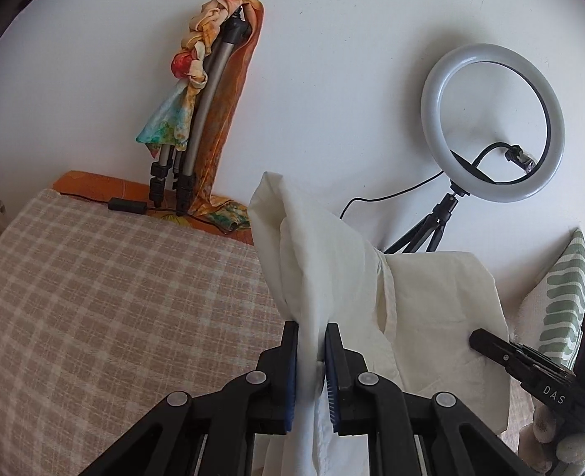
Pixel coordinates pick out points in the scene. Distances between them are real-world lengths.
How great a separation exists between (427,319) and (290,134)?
304 millimetres

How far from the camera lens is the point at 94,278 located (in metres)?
0.239

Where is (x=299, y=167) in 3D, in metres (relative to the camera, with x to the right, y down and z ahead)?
(0.011, -0.110, 0.390)

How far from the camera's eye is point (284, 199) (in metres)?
0.136

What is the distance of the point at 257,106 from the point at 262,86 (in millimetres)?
32

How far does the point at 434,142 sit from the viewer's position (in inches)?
12.31

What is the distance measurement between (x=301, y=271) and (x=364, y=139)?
0.314 meters

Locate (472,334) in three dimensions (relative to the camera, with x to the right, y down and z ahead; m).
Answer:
(0.152, 0.078, 0.164)

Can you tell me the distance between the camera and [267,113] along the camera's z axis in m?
0.336

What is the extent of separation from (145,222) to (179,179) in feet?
0.270

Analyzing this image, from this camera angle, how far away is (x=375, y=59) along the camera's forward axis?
0.279 metres

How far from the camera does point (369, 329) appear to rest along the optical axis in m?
0.157

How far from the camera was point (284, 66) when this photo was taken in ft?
0.959

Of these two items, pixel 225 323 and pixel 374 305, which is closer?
pixel 374 305

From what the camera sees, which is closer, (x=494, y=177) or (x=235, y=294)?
(x=235, y=294)

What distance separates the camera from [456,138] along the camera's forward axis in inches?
13.25
